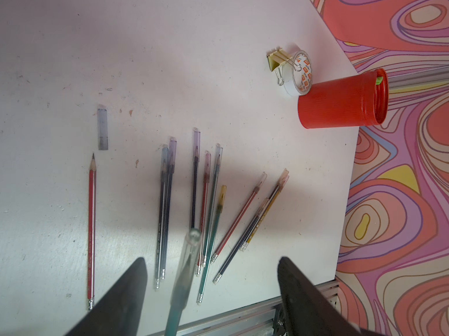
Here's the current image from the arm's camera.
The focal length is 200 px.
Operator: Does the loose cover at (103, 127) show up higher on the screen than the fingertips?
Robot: Yes.
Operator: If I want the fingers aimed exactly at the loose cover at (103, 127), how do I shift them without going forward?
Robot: 13.3 centimeters to the left; 1.2 centimeters up.
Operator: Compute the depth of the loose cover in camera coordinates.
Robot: 23.9 centimeters.
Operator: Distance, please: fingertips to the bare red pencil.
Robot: 20.9 centimeters.
